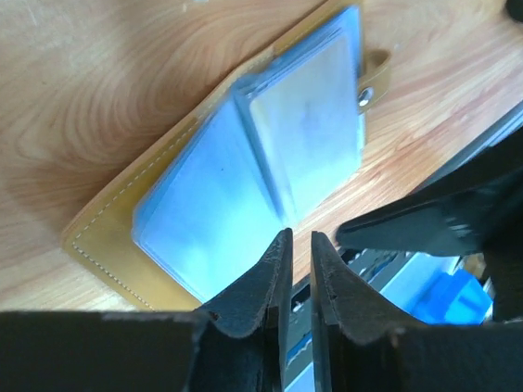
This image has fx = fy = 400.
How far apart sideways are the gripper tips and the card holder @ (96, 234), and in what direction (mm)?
Left: 65 millimetres

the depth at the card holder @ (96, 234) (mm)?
127 millimetres

